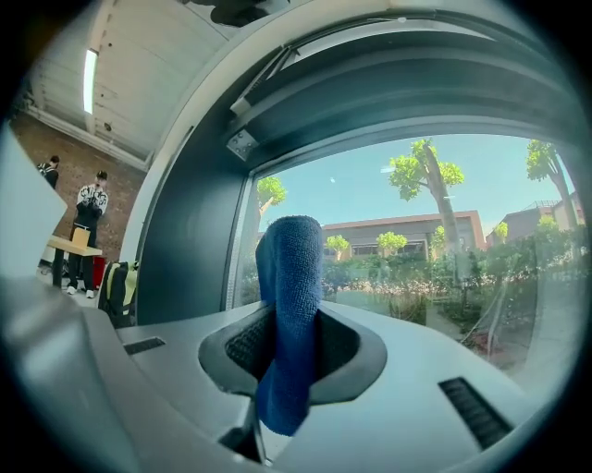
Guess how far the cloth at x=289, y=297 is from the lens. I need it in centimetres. 8.2 cm
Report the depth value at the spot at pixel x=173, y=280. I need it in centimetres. 12.8 cm
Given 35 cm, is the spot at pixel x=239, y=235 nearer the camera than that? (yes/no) yes
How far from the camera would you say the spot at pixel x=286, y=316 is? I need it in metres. 0.080 m
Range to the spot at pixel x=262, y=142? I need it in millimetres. 217 mm
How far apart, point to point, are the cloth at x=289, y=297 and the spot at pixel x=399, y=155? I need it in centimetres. 21.2 cm
